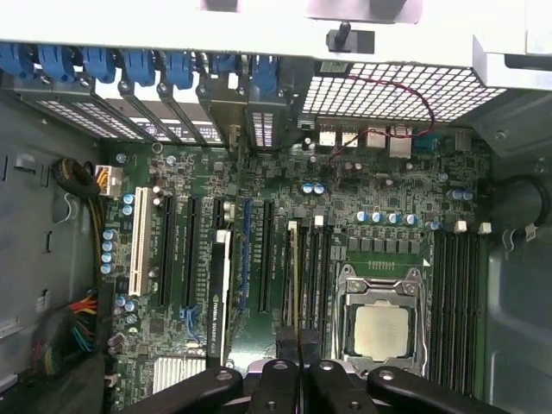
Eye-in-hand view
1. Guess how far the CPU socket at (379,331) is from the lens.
Around 274 millimeters
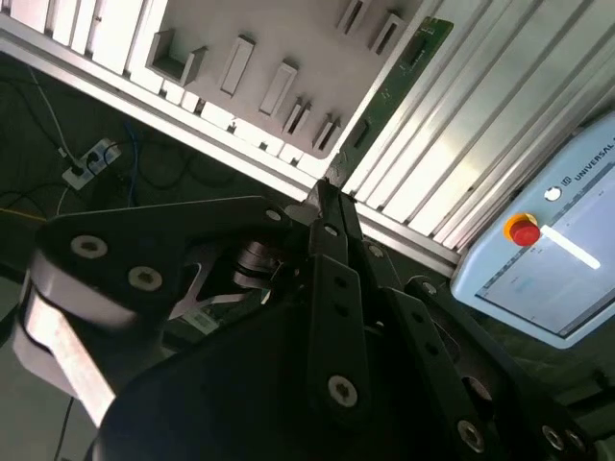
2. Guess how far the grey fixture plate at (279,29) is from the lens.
Around 361 millimeters
